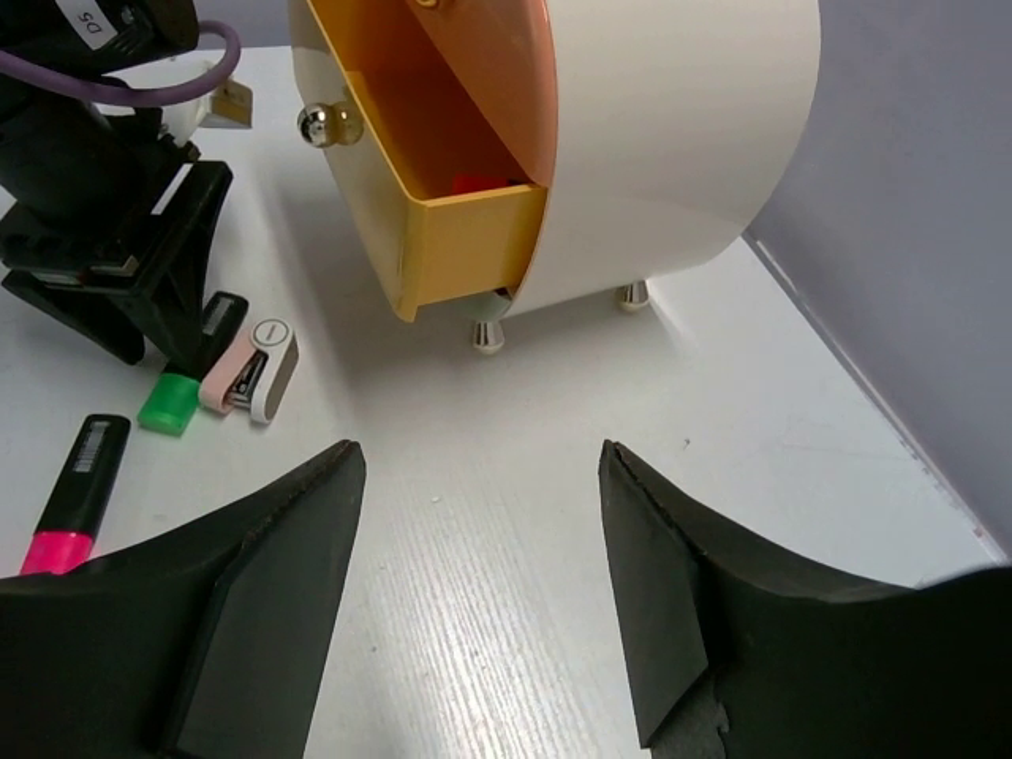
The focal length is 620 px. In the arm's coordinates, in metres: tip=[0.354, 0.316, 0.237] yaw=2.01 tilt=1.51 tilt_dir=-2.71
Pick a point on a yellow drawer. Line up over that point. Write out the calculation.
Yellow drawer: at (437, 244)
Spot straight below the gripper: (414, 659)
Error right in the picture ≈ -0.014 m, after correcting for the viewing angle (in raw pixels, the point is right of the landing spot)
Error up in the picture ≈ 0.144 m
Picture right, in the arm's axes = (cos(yaw), sin(yaw)) = (cos(2.01), sin(2.01)) = (-0.425, 0.905)
Picture up, in the arm's axes = (-sin(yaw), cos(yaw)) = (-0.905, -0.425)
Move = error right × picture right + error up × picture up = -0.014 × (-0.425, 0.905) + 0.144 × (-0.905, -0.425) = (-0.124, -0.074) m
Goal = tip + move = (0.354, 0.316) + (-0.124, -0.074) = (0.230, 0.242) m
Length of the move = √((-0.124)² + (-0.074)²) = 0.144 m
Lined up before moving (within 0.02 m)? 0.144 ≥ 0.02, so no
